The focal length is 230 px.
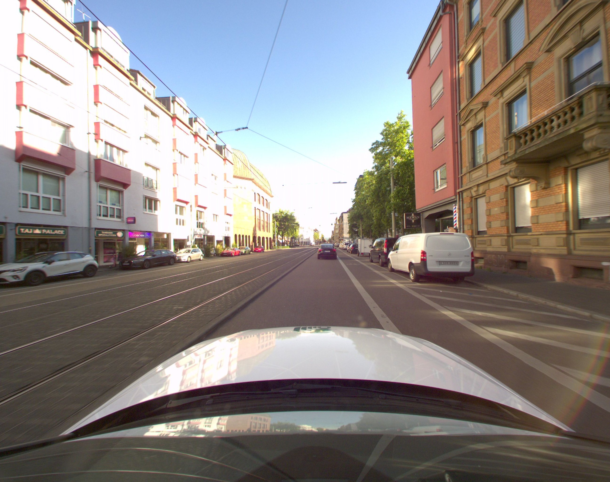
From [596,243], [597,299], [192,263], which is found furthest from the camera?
[192,263]

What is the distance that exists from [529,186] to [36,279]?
22.5 meters

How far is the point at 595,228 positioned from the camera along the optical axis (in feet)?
22.6

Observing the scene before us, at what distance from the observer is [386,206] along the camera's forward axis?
2799 cm

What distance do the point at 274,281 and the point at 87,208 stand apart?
1655 cm

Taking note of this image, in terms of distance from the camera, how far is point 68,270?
12671 mm

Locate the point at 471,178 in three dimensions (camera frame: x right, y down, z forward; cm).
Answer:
(886, -330, 1246)

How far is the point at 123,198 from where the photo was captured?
62.4 feet

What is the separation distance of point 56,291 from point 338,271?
473 inches

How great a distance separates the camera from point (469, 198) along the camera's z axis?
12.7 metres

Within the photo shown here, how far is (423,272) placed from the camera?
26.3 ft

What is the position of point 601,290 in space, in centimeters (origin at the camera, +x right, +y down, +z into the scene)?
(816, 139, 636)

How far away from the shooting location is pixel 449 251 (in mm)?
7985

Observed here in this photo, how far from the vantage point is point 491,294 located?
22.0 feet

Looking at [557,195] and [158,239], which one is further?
[158,239]

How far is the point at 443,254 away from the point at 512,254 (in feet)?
14.1

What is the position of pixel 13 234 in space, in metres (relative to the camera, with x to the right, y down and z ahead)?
(-15.96, -0.29, 12.31)

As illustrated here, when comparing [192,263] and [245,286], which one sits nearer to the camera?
[245,286]

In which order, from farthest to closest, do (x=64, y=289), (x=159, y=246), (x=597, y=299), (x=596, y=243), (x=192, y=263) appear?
(x=159, y=246) > (x=192, y=263) > (x=64, y=289) > (x=596, y=243) > (x=597, y=299)

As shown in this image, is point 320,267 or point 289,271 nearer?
point 289,271

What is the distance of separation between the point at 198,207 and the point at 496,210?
30520 mm

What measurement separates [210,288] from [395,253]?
8.25m

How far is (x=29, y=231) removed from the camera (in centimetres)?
1302
